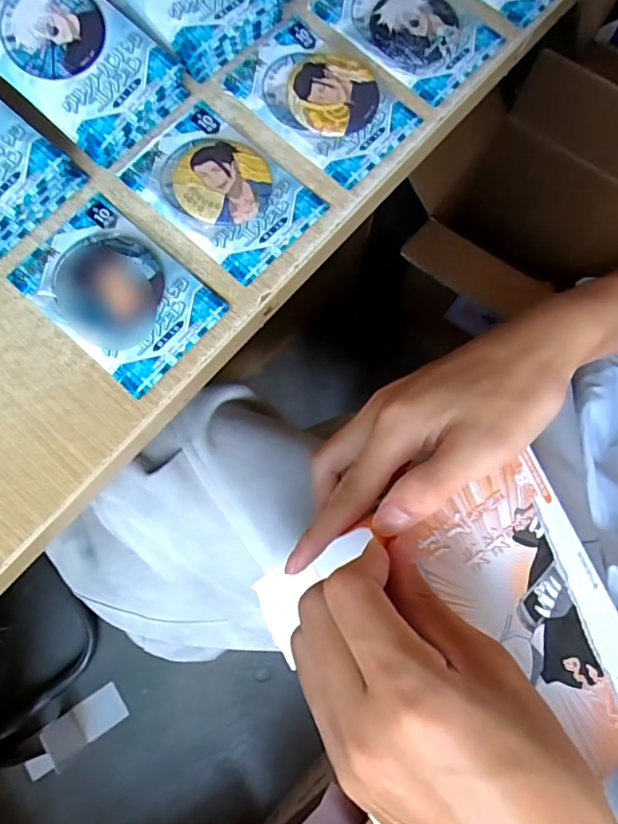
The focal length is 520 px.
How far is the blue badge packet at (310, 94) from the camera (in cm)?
31.2
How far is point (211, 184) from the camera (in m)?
0.291
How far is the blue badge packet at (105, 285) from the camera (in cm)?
28.2
